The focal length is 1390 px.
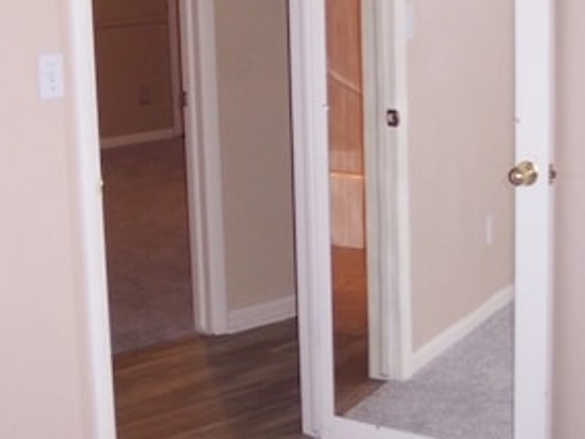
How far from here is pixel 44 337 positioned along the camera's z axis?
11.6 feet

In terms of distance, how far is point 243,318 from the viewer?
5.26 m

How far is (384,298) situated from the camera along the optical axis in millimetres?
3991

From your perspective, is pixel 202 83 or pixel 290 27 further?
pixel 202 83

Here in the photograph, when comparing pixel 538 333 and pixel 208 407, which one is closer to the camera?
pixel 538 333

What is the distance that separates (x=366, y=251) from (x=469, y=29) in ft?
2.33

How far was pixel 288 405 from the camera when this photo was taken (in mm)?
4454

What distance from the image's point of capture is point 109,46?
9162 millimetres

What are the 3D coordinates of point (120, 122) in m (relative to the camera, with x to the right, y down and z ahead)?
(-1.16, -0.66, 9.39)

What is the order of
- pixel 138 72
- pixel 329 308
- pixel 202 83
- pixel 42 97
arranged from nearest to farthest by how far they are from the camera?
1. pixel 42 97
2. pixel 329 308
3. pixel 202 83
4. pixel 138 72

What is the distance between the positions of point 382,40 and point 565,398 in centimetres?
109

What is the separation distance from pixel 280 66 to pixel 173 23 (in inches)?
167

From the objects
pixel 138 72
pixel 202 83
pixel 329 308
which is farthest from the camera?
pixel 138 72

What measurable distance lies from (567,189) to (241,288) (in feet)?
6.20

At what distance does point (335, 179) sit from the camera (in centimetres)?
393

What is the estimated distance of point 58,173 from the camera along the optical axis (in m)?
3.48

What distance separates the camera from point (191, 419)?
172 inches

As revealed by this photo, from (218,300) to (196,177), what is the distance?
47 centimetres

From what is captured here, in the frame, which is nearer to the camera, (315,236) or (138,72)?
(315,236)

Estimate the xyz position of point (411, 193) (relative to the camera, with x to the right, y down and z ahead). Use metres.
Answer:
(0.33, -0.07, 3.88)

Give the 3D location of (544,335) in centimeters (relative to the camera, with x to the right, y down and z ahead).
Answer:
(66, 30, 365)

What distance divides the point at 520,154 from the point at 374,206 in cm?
52

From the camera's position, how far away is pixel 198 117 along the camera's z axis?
5103 mm
